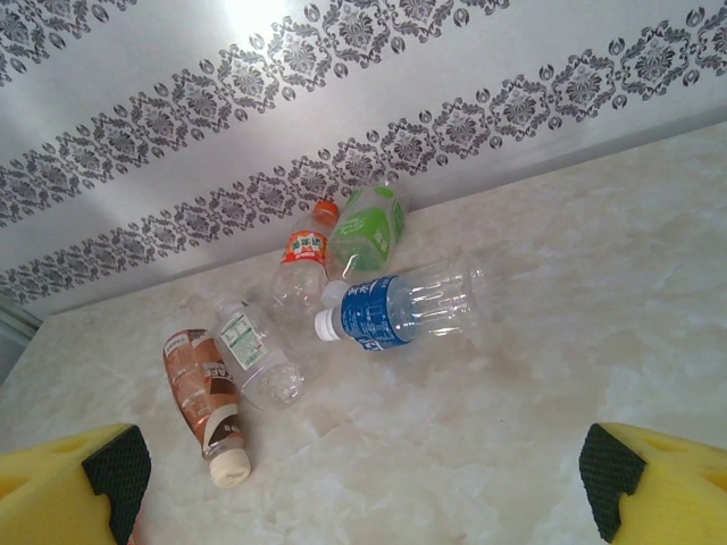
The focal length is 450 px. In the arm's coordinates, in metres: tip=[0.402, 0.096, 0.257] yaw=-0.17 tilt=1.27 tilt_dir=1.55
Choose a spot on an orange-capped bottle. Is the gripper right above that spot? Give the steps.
Orange-capped bottle: pixel (304, 267)
Going straight down, the gripper lands: below the picture
Offset right in the picture ≈ -0.154 m
Offset up in the picture ≈ 0.293 m
Picture right, in the arm's axes = (cos(yaw), sin(yaw)) = (cos(-0.17), sin(-0.17)) = (0.986, -0.169)
Picture up, in the arm's axes = (-sin(yaw), cos(yaw)) = (0.169, 0.986)
Move = offset right · picture right + offset up · picture up = -0.154 · (0.986, -0.169) + 0.293 · (0.169, 0.986) = (-0.102, 0.315) m
New position = tip + move = (0.402, 0.096) + (-0.102, 0.315) = (0.300, 0.411) m
Length of the move = √((-0.102)² + 0.315²) = 0.331 m
Lined up (within 0.02 m)? 0.331 ≥ 0.02, so no
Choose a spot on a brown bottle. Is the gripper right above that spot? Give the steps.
Brown bottle: pixel (205, 397)
Going straight down, the gripper lands: below the picture
Offset right in the picture ≈ -0.254 m
Offset up in the picture ≈ 0.171 m
Picture right, in the arm's axes = (cos(yaw), sin(yaw)) = (cos(-0.17), sin(-0.17)) = (0.986, -0.169)
Picture up, in the arm's axes = (-sin(yaw), cos(yaw)) = (0.169, 0.986)
Move = offset right · picture right + offset up · picture up = -0.254 · (0.986, -0.169) + 0.171 · (0.169, 0.986) = (-0.222, 0.212) m
New position = tip + move = (0.402, 0.096) + (-0.222, 0.212) = (0.180, 0.308) m
Length of the move = √((-0.222)² + 0.212²) = 0.307 m
Lined up (within 0.02 m)? 0.307 ≥ 0.02, so no
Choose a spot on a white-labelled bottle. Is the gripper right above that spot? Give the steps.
White-labelled bottle: pixel (256, 359)
Going straight down, the gripper lands: below the picture
Offset right in the picture ≈ -0.189 m
Offset up in the picture ≈ 0.186 m
Picture right, in the arm's axes = (cos(yaw), sin(yaw)) = (cos(-0.17), sin(-0.17)) = (0.986, -0.169)
Picture up, in the arm's axes = (-sin(yaw), cos(yaw)) = (0.169, 0.986)
Move = offset right · picture right + offset up · picture up = -0.189 · (0.986, -0.169) + 0.186 · (0.169, 0.986) = (-0.155, 0.215) m
New position = tip + move = (0.402, 0.096) + (-0.155, 0.215) = (0.247, 0.311) m
Length of the move = √((-0.155)² + 0.215²) = 0.265 m
Lined up (within 0.02 m)? 0.265 ≥ 0.02, so no
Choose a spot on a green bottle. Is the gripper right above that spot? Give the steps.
Green bottle: pixel (368, 227)
Going straight down, the gripper lands: below the picture
Offset right in the picture ≈ -0.079 m
Offset up in the picture ≈ 0.314 m
Picture right, in the arm's axes = (cos(yaw), sin(yaw)) = (cos(-0.17), sin(-0.17)) = (0.986, -0.169)
Picture up, in the arm's axes = (-sin(yaw), cos(yaw)) = (0.169, 0.986)
Move = offset right · picture right + offset up · picture up = -0.079 · (0.986, -0.169) + 0.314 · (0.169, 0.986) = (-0.025, 0.323) m
New position = tip + move = (0.402, 0.096) + (-0.025, 0.323) = (0.377, 0.419) m
Length of the move = √((-0.025)² + 0.323²) = 0.324 m
Lined up (within 0.02 m)? 0.324 ≥ 0.02, so no
